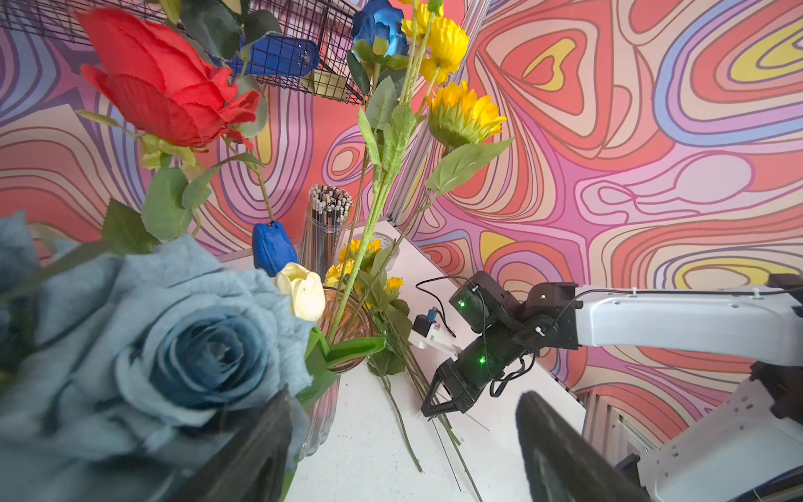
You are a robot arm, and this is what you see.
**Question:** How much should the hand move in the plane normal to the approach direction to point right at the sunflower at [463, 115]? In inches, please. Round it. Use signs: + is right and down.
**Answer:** [2, -3]

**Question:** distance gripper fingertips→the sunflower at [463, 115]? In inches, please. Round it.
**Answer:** 10

